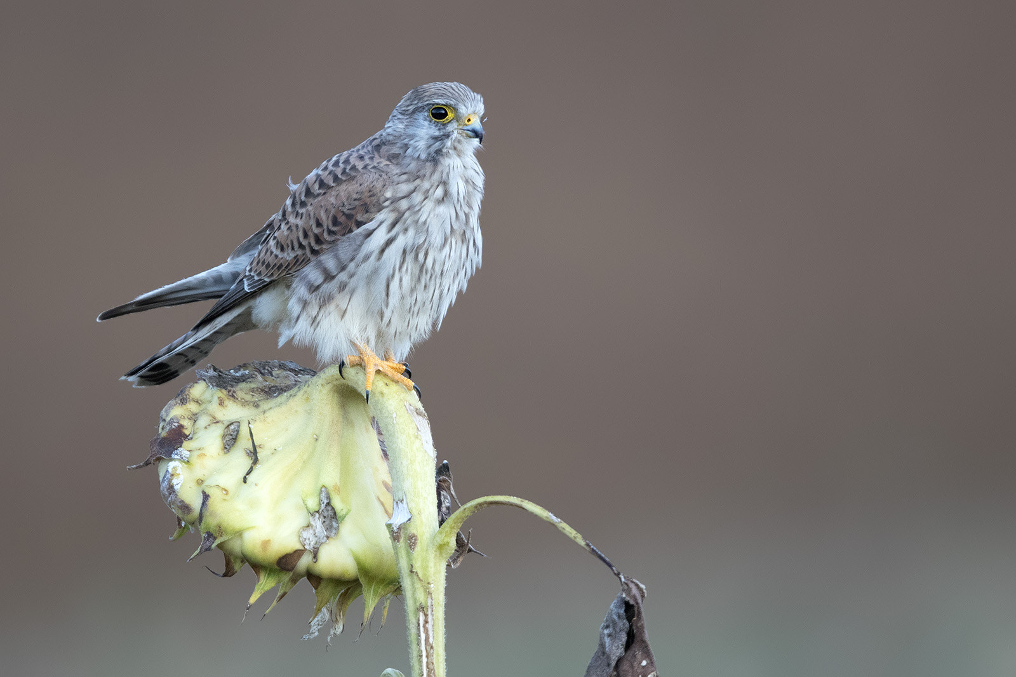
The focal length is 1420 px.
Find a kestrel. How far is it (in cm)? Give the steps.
Pixel: (350, 247)
Opposite edges: (137, 384), (482, 140)
Span in pixels = sqrt((482 - 137)^2 + (384 - 140)^2) = 423 px
Actual span: about 30.0 cm
Depth = focal length * actual span / span in pixels = 1420 * 30.0 / 423 = 100.7 cm
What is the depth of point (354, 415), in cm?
71.6
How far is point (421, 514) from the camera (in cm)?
62.7
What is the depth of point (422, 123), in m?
1.02
